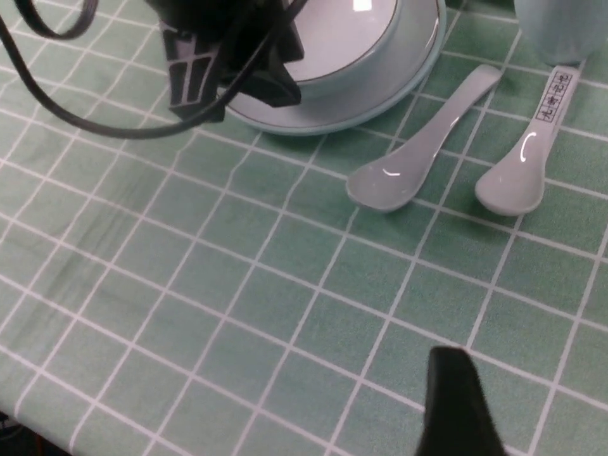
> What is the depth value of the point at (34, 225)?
Approx. 439 mm
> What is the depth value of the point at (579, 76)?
Approx. 368 mm
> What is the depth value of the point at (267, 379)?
Approx. 340 mm
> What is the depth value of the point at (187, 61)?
Approx. 298 mm
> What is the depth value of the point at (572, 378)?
Approx. 296 mm
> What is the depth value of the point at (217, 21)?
Approx. 298 mm
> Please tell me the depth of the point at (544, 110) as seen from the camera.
Approx. 359 mm
